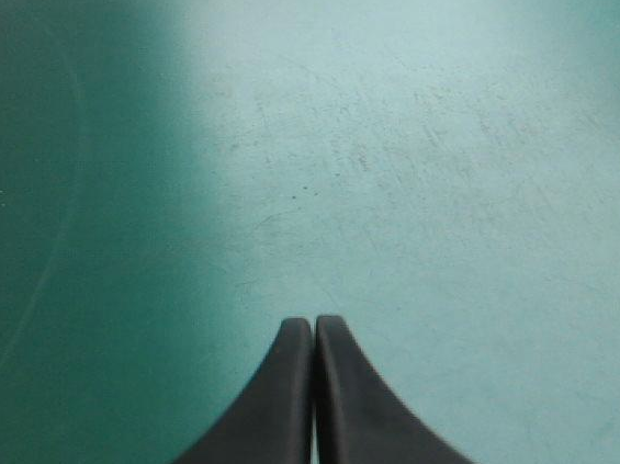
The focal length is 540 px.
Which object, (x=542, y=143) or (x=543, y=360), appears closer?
(x=543, y=360)

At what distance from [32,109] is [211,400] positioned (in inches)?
12.80

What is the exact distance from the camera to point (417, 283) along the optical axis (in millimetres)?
358

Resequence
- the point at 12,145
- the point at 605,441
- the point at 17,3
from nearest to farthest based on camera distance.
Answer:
the point at 605,441
the point at 12,145
the point at 17,3

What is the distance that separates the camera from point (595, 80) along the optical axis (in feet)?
1.762

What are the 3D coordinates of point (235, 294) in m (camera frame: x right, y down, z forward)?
(-0.047, 0.040, 0.346)

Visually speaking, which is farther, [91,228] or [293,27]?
[293,27]

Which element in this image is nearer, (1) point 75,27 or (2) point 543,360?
(2) point 543,360

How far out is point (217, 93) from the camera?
0.501 metres

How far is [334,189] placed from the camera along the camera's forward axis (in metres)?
0.417

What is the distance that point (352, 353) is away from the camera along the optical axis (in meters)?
0.098

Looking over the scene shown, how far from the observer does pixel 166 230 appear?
381mm

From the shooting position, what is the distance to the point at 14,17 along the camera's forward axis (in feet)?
1.928

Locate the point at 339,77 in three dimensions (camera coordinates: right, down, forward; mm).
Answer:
(29, -152, 527)

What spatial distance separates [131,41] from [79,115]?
134mm

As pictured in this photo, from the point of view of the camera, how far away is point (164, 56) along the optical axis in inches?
21.34

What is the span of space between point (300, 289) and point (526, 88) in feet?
1.076

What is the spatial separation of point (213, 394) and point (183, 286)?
0.078 meters

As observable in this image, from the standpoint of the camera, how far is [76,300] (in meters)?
0.340

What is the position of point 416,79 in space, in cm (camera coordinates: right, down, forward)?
(10.4, -15.0, 52.9)

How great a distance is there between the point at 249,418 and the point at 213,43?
54.3 centimetres

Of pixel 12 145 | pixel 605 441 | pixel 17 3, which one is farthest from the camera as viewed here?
pixel 17 3

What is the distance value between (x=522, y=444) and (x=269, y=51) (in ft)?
1.409
